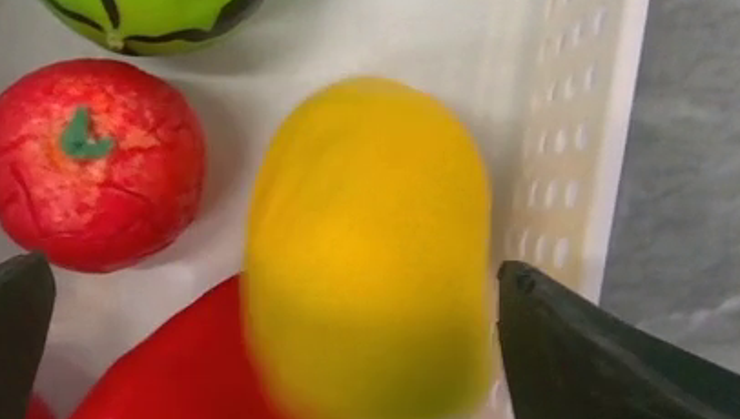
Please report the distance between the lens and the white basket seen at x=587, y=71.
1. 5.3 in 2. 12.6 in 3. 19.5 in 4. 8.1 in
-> 4.
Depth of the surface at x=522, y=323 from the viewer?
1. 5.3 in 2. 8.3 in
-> 1.
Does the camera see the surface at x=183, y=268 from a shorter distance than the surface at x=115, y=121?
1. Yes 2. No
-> 2.
